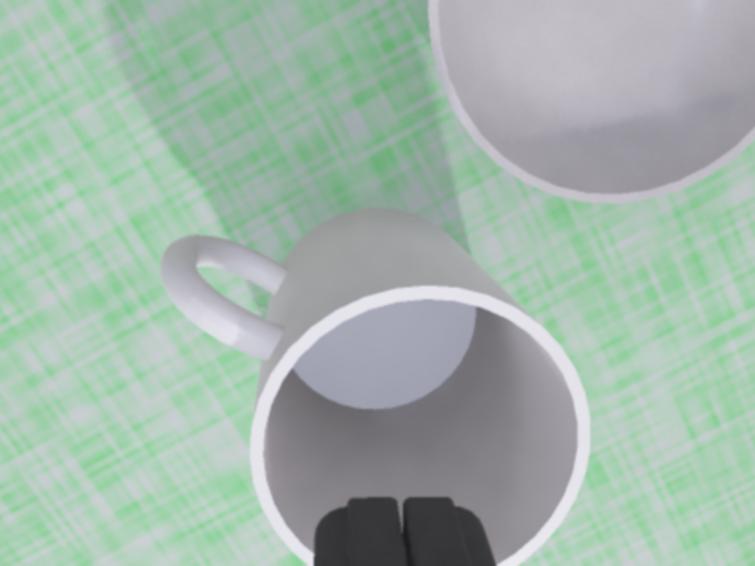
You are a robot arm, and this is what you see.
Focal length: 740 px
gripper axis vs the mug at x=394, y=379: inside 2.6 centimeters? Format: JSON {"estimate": false}
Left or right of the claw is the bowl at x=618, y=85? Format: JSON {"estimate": "right"}
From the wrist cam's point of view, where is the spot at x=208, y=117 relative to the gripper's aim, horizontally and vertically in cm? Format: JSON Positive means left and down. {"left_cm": 5.4, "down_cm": -5.8}
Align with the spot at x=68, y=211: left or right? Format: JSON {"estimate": "left"}
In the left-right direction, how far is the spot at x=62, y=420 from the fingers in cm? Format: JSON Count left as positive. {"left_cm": 11.5}
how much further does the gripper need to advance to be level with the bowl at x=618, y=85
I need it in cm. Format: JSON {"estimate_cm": 17.3}
